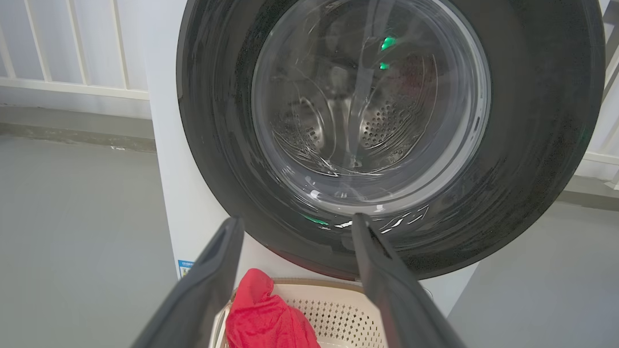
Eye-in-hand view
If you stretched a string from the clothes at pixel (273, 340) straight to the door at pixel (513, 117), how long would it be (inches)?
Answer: 17.4 in.
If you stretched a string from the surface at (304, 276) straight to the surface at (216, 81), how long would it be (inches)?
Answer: 14.8 in.
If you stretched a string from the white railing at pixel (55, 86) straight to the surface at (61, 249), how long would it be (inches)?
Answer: 31.2 in.
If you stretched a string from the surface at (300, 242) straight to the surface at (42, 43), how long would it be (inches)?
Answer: 51.8 in.
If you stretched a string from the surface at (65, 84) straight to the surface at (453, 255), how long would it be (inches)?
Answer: 56.8 in.
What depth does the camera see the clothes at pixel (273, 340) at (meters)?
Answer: 0.413 m.
